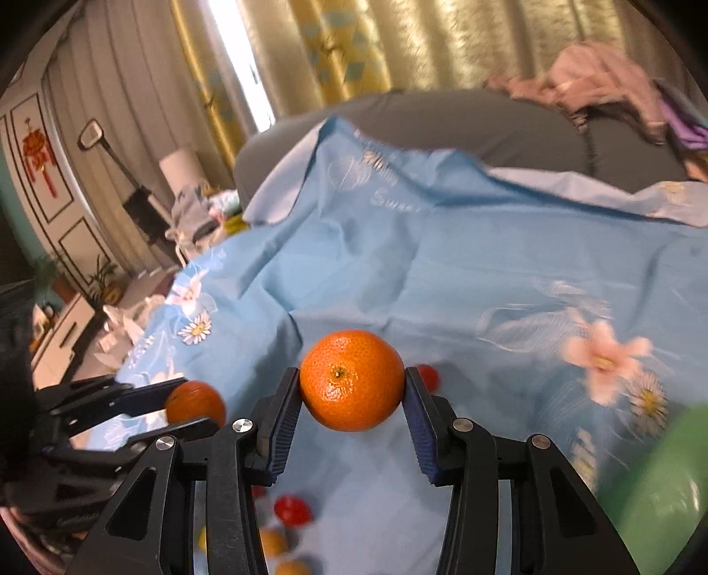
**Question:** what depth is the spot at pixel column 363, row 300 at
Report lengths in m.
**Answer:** Around 0.264 meters.

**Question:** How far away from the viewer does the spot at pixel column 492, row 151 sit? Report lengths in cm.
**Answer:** The camera is 35.2 centimeters from the spot at pixel column 492, row 151.

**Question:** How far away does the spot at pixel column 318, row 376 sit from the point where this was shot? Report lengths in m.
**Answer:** 0.106 meters from the camera.

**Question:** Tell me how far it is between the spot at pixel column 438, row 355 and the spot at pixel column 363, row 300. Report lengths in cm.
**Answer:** Close to 8.9 centimeters.

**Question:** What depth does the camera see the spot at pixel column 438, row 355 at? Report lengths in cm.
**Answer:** About 22.6 centimeters from the camera.

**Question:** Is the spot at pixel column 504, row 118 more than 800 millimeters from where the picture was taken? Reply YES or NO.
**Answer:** NO

